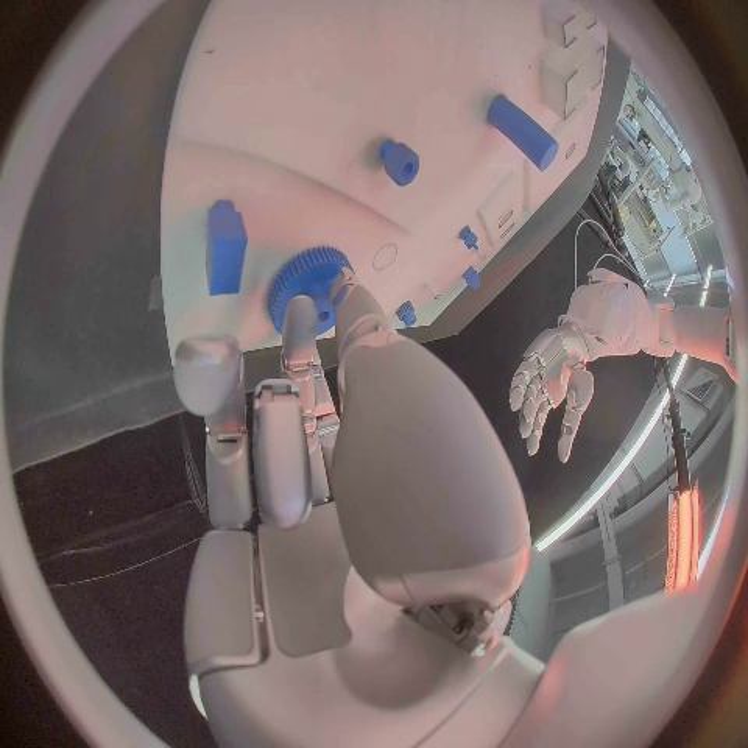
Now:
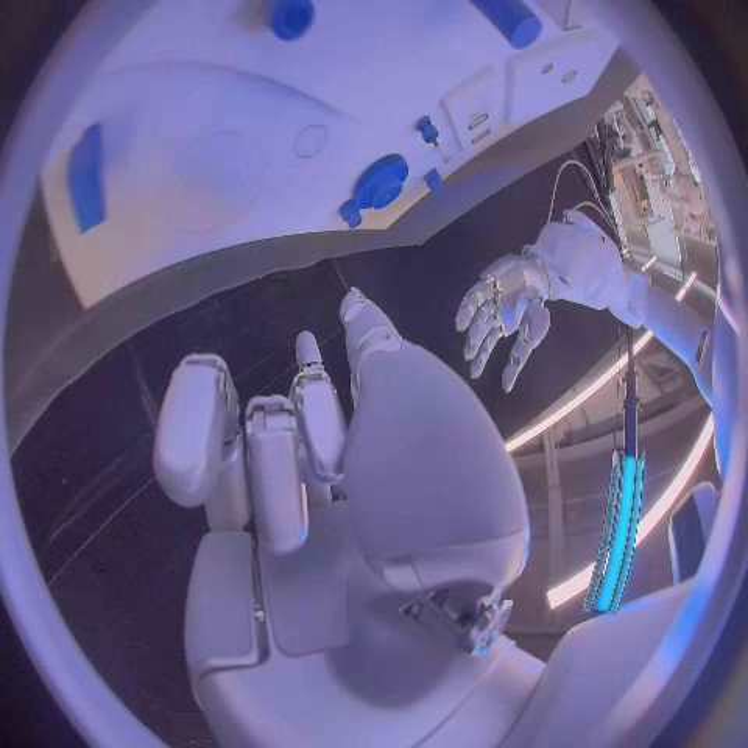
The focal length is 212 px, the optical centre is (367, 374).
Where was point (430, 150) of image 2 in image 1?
[470, 253]
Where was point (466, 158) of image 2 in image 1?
[496, 251]
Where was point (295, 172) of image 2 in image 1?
[369, 281]
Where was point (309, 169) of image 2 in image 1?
[380, 278]
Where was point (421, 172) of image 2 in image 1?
[460, 271]
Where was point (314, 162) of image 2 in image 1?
[383, 273]
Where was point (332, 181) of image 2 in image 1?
[395, 288]
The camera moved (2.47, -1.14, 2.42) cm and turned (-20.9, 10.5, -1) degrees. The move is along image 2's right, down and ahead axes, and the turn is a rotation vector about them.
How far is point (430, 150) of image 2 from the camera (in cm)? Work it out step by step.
Match in image 1: (470, 253)
Lens distortion: too large to triangulate
Depth by eye ≈ 17.4 cm
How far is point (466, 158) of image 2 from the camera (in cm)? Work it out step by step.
Match in image 1: (496, 251)
Lens distortion: too large to triangulate
Depth by eye ≈ 22.0 cm
